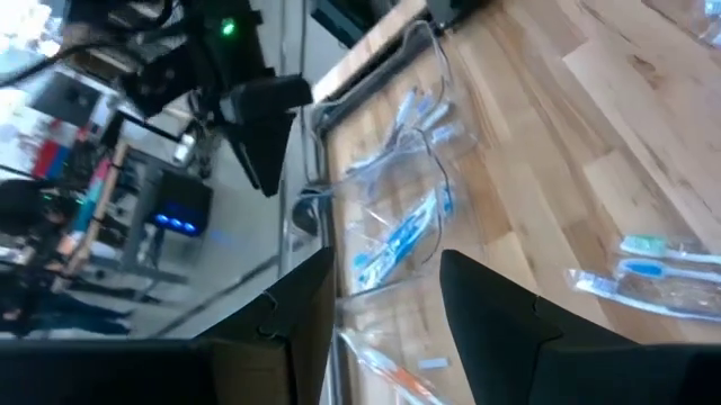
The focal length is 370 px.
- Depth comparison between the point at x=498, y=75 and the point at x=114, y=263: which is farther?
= point at x=114, y=263
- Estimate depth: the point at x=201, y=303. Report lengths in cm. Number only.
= 305
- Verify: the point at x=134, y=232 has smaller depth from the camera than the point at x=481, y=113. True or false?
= False.
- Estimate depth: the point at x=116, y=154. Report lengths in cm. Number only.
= 343
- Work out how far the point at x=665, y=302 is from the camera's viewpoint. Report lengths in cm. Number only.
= 29
